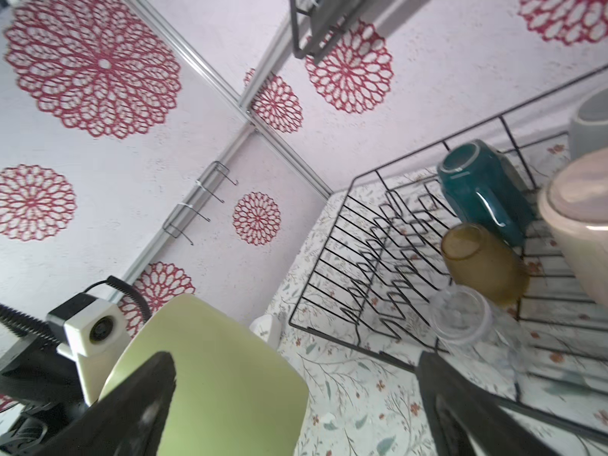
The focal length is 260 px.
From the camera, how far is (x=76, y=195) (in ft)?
2.071

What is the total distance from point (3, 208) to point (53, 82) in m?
0.309

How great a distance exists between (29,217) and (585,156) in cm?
96.2

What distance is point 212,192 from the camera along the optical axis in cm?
77.7

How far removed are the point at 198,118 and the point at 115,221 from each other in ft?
1.208

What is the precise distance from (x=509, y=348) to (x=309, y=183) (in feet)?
2.523

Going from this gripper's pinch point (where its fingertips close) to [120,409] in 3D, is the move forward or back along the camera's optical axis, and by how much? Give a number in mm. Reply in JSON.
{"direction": "back", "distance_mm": 29}

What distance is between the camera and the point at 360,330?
47.7 cm

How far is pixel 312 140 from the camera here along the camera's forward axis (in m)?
0.803

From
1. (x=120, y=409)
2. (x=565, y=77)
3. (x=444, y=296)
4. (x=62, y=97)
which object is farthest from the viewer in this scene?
(x=62, y=97)

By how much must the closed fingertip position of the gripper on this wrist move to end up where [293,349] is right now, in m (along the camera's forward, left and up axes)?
(0.494, 0.024, -0.210)

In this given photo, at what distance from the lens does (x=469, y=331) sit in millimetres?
242

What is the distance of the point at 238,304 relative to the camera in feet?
2.685

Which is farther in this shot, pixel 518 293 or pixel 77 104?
pixel 77 104

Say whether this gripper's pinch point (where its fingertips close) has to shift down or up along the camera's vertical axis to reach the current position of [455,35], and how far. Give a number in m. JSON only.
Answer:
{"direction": "up", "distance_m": 0.342}

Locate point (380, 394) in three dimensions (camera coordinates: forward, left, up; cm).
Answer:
(37.8, -11.0, -22.5)

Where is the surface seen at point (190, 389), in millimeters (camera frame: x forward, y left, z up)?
(138, 62, -82)

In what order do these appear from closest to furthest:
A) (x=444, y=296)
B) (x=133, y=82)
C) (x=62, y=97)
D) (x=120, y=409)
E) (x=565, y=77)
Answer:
1. (x=120, y=409)
2. (x=444, y=296)
3. (x=565, y=77)
4. (x=62, y=97)
5. (x=133, y=82)

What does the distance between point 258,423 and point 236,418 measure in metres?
0.013

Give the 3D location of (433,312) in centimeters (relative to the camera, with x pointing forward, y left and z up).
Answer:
(27.5, -13.6, -8.2)

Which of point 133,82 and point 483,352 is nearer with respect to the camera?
point 483,352

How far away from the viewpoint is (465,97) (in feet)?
1.582

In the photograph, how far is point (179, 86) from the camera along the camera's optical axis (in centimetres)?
75.8

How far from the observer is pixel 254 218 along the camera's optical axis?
849mm

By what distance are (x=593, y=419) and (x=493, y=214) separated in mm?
185

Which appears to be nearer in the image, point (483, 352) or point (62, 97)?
point (483, 352)

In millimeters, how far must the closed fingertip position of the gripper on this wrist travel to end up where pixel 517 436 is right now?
62
